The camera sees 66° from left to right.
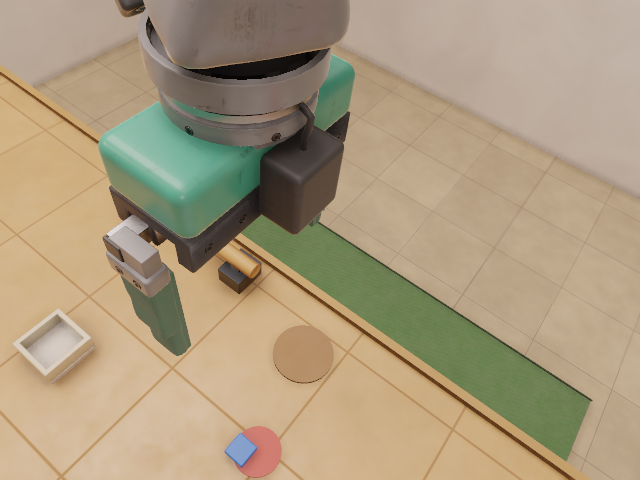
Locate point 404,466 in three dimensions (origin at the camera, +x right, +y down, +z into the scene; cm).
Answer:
(12.4, 33.2, 72.8)

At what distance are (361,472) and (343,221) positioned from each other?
1449 mm

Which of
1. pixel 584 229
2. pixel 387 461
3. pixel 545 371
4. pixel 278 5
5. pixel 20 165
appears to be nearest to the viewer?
pixel 278 5

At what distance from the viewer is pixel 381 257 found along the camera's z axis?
6.600ft

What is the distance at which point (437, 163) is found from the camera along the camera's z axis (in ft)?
7.812

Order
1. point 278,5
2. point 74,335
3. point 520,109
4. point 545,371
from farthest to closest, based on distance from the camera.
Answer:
point 520,109, point 545,371, point 74,335, point 278,5

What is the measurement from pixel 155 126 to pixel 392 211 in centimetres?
201.7

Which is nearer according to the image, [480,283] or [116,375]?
[116,375]

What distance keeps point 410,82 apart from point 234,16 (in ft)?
9.144

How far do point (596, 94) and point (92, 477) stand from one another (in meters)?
2.367

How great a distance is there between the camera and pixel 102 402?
741 mm

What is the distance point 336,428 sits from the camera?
2.466 ft

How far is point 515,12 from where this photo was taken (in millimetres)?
2197

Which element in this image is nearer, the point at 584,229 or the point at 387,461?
the point at 387,461

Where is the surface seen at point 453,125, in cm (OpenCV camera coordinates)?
(68.9, -59.1, 256.7)

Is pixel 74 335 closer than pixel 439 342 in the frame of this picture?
Yes

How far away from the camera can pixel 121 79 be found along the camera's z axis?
252.5 centimetres

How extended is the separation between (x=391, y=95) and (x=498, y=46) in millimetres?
579

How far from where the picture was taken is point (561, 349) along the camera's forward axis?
183.9cm

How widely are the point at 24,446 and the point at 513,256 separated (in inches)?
73.37

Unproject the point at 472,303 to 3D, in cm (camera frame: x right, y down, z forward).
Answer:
(59.0, 24.6, 192.2)

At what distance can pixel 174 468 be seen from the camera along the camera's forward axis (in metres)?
0.696

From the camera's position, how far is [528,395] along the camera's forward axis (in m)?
1.699
